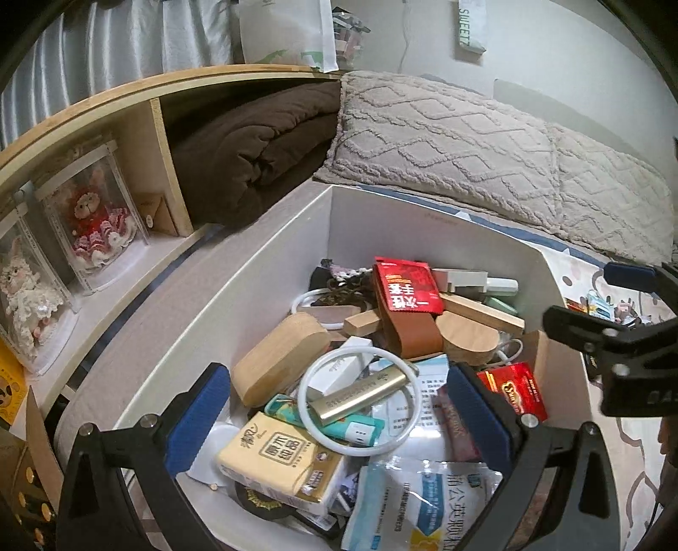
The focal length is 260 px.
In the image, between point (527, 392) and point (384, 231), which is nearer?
point (527, 392)

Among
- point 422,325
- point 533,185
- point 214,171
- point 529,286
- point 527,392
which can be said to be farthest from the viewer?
point 533,185

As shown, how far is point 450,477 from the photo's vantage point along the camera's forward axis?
0.121m

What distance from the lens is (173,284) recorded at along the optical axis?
0.346 m

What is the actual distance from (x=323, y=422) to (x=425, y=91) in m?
0.757

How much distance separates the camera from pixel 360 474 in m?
0.130

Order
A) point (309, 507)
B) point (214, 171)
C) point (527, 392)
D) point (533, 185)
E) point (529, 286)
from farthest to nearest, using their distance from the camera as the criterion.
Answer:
point (533, 185) → point (214, 171) → point (529, 286) → point (527, 392) → point (309, 507)

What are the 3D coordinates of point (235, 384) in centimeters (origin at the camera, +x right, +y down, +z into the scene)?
(-7.6, 7.0, 17.6)

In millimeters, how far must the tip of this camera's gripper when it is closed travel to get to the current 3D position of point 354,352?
62

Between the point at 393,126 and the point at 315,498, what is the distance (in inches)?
27.30

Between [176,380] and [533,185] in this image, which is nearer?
[176,380]

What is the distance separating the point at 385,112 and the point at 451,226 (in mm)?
472

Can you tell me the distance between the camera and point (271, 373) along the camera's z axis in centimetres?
17.3

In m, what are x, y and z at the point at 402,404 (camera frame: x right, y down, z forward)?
(0.046, 0.078, 0.163)

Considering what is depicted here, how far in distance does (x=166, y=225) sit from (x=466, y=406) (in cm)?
48.4

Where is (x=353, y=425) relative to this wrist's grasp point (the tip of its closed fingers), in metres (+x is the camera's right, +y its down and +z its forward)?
(0.011, 0.047, 0.013)

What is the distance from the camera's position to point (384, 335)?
0.717ft

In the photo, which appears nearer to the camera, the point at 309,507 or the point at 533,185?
the point at 309,507

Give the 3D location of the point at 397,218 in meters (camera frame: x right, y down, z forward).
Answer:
(0.068, -0.081, 0.278)

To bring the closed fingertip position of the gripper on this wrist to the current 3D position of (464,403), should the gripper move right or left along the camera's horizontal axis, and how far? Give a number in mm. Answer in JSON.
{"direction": "right", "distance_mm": 51}

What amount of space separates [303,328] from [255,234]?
1.003 feet

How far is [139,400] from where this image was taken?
0.305 feet

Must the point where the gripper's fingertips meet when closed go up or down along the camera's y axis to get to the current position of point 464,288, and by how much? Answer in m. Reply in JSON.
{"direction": "up", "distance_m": 0.038}

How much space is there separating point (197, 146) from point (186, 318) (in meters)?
0.291

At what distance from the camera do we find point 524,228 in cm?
51.3

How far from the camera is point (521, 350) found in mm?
195

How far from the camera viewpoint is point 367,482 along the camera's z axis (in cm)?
12.3
